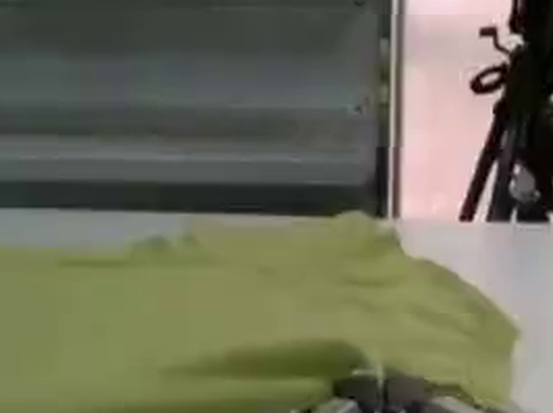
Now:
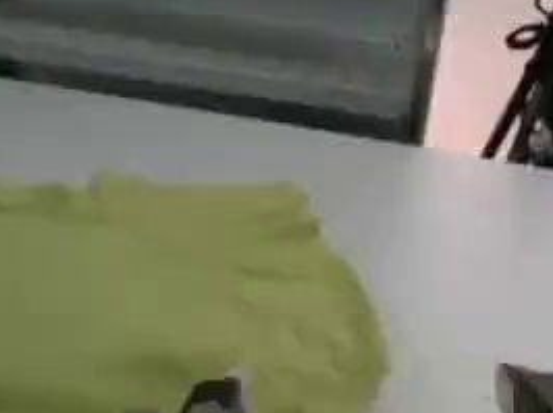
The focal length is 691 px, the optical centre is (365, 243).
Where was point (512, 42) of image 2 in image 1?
[477, 87]
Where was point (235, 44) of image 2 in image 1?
[186, 131]
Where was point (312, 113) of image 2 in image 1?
[279, 190]
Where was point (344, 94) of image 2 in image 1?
[303, 168]
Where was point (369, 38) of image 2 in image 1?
[327, 105]
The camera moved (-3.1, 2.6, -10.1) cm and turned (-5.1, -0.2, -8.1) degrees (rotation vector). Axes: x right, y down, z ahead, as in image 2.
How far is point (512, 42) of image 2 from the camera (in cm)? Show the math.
Match in image 1: (477, 87)
Lens distortion: small
Without the rotation = (477, 87) rotated by (5.1, 0.2, 8.1) degrees = (508, 39)
Disparity in x = 508 - 512 = -4 px, too small to triangulate
Depth ~ 133.8 cm
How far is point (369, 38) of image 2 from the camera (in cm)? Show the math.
Match in image 1: (327, 105)
Lens distortion: small
Without the rotation = (327, 105) rotated by (5.1, 0.2, 8.1) degrees = (353, 36)
Disparity in x = 353 - 369 = -16 px
Pixels from centre = 353 - 365 = -12 px
Depth = (focal length * move right - pixels from centre * move ahead) / disparity = (691 * (-3.1) - (-12) * (-10.1)) / (-16) = (-2142.1 - 121.2) / (-16) = -2263.3 / (-16) = 141.5 cm
